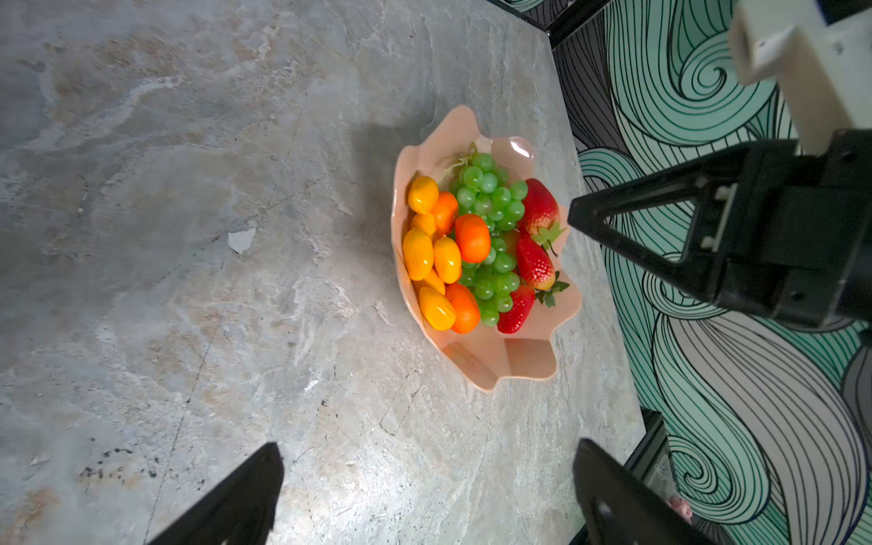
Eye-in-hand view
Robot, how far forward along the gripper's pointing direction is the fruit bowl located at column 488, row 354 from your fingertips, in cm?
16.3
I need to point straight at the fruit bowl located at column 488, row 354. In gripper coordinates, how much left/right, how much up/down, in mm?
right by 56; down by 101
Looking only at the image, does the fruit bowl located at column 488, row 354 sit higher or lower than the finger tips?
higher
